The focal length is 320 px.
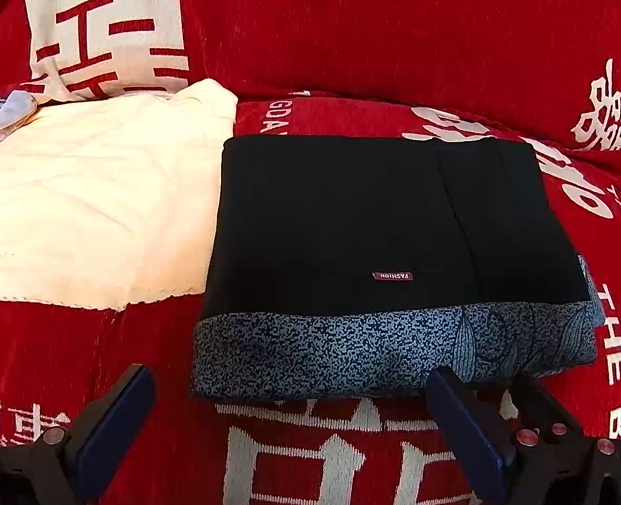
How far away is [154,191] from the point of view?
28.6 cm

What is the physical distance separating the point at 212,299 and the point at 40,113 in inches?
20.14

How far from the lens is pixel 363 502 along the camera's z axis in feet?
0.51

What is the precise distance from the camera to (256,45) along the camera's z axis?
14.65 inches

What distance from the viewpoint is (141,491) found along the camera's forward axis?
0.15 m

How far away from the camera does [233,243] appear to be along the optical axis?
0.18 m

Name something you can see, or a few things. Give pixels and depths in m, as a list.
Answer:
- red sofa seat (316, 462): 0.166 m
- cream folded garment (70, 199): 0.269 m
- black pants (385, 225): 0.189 m
- red back cushions (338, 21): 0.338 m

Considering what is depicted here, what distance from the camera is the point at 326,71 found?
397mm

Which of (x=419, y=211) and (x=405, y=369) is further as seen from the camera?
(x=419, y=211)

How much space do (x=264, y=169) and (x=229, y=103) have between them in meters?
0.24

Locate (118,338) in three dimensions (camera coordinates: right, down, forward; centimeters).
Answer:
(-14.1, 6.2, 20.4)

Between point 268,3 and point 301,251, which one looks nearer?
point 301,251

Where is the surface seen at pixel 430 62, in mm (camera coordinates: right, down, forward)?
(164, -256, 361)

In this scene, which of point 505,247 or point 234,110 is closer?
point 505,247

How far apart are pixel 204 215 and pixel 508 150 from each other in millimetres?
267

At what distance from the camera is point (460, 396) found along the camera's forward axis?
85 mm

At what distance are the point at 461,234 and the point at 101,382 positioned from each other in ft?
0.87

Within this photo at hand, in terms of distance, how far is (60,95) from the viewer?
36.9cm
